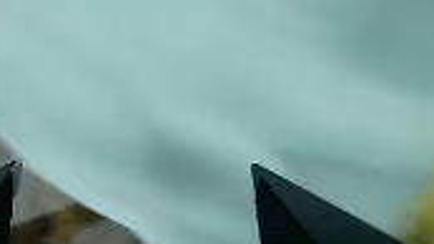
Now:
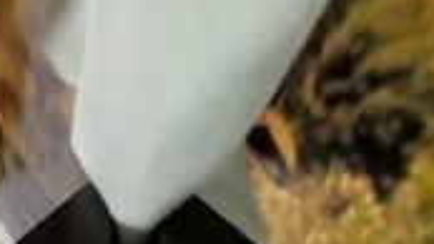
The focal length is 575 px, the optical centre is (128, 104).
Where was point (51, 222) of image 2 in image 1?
on the gripper
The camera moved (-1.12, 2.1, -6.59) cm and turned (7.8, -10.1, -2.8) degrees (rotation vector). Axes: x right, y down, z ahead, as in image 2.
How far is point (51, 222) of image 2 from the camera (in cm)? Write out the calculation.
In image 1: it moves with the camera, so can't triangulate
Depth ≈ 17.3 cm
